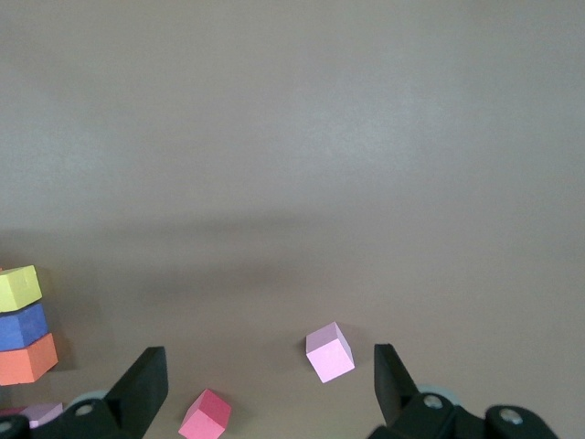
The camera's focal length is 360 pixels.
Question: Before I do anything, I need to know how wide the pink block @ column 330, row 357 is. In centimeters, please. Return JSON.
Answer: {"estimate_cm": 6.8}

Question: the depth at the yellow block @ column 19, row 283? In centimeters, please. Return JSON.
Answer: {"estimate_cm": 59.4}

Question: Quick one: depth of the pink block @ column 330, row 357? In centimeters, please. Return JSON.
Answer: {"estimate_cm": 57.5}

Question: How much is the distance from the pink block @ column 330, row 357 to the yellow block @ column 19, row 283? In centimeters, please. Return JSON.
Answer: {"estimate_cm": 53.8}

